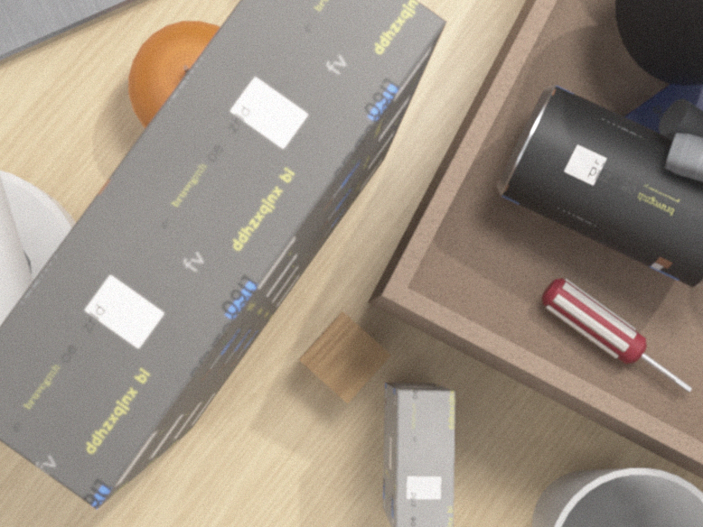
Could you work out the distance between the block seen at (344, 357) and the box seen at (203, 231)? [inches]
10 inches

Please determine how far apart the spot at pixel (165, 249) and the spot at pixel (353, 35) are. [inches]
4 inches

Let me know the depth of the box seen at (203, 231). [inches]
14 inches

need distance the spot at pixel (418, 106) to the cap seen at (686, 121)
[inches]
6 inches

